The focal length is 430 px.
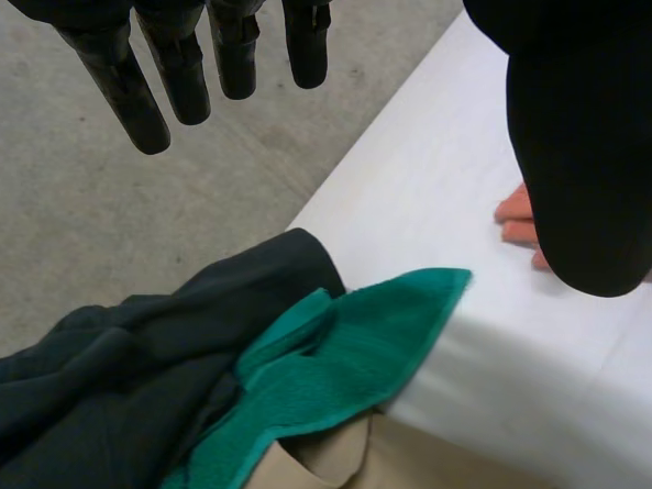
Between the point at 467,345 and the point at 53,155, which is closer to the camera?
the point at 467,345

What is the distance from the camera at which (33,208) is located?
55.9 cm

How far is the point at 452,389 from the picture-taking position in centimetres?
25.6

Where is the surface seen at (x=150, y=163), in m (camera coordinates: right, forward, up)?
(-0.250, 0.611, 0.116)

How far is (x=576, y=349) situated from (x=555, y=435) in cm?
4.5

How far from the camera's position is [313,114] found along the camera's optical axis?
0.70m

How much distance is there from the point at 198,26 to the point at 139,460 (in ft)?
1.92

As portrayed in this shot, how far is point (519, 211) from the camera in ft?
0.96

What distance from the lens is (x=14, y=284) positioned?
559 millimetres

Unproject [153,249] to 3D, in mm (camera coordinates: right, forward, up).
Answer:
(-252, 625, -8)

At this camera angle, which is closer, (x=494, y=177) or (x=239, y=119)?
(x=494, y=177)

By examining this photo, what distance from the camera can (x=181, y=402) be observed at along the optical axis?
26.8 cm

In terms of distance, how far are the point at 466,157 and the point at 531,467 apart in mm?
288

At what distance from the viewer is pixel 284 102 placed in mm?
681

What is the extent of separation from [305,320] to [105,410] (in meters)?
0.15

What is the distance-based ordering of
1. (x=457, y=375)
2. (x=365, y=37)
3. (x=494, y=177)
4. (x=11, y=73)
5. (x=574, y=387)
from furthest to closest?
(x=365, y=37) > (x=11, y=73) > (x=494, y=177) > (x=457, y=375) > (x=574, y=387)

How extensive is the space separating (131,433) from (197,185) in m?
0.45

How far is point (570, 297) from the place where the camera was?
0.24 metres

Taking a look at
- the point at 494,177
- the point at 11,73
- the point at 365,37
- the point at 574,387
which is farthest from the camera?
the point at 365,37

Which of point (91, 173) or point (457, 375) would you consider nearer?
point (457, 375)

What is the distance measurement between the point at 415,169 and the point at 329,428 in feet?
1.03

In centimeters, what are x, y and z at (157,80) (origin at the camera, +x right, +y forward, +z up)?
(-23.6, 60.2, 23.0)

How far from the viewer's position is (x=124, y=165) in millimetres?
598
